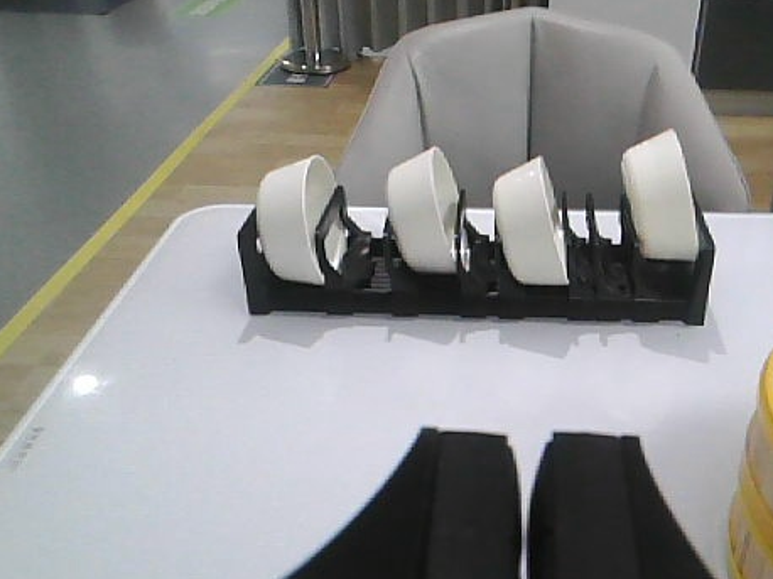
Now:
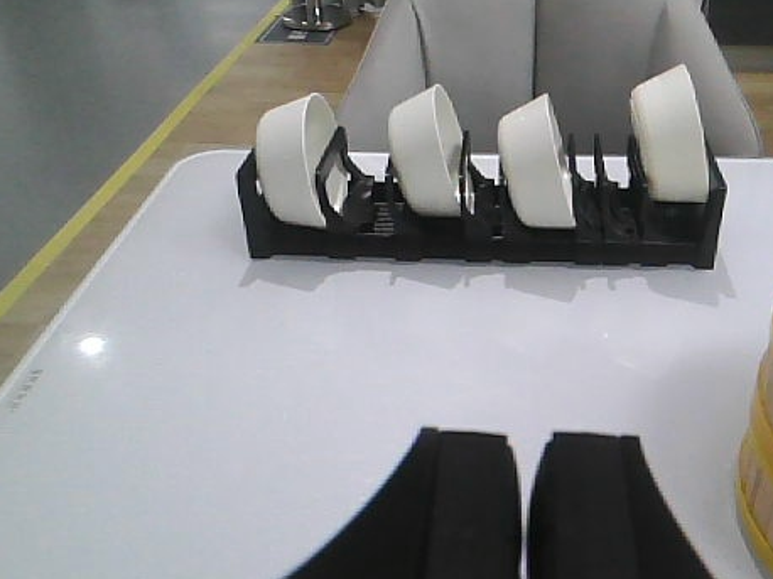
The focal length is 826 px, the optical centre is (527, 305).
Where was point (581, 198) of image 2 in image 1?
[574, 254]
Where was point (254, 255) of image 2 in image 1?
[253, 311]
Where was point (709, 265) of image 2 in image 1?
[700, 321]
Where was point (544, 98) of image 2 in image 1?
[538, 161]
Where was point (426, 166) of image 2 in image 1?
[422, 226]
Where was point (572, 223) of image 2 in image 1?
[565, 280]
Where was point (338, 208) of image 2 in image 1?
[336, 265]
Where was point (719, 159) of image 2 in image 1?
[708, 215]
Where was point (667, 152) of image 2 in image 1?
[657, 214]
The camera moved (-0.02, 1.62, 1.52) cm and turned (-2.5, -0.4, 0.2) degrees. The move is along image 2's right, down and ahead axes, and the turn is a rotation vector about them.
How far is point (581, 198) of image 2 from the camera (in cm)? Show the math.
Same point in image 1: (574, 254)
Lens distortion: small
Without the rotation = (574, 254) rotated by (2.5, 0.4, -0.2) degrees = (580, 217)
Shift in y = 217 - 198 = 19 px
Pixels from centre = 217 - 305 = -88 px
Depth = (focal length * move down - pixels from centre * move ahead) / shift = (826 * 1.62 - (-88) * 1.52) / 19 = (1338.12 - (-133.76)) / 19 = 1471.88 / 19 = 77.5 cm
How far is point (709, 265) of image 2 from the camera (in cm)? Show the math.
Same point in image 1: (700, 321)
Lens distortion: small
Without the rotation = (700, 321) rotated by (2.5, 0.4, -0.2) degrees = (706, 284)
Shift in y = 284 - 265 = 19 px
Pixels from centre = 284 - 305 = -21 px
Depth = (focal length * move down - pixels from centre * move ahead) / shift = (826 * 1.62 - (-21) * 1.52) / 19 = (1338.12 - (-31.92)) / 19 = 1370.04 / 19 = 72.1 cm
